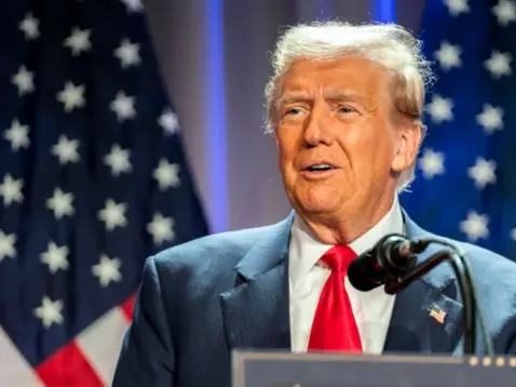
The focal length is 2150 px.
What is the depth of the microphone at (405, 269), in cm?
279.9
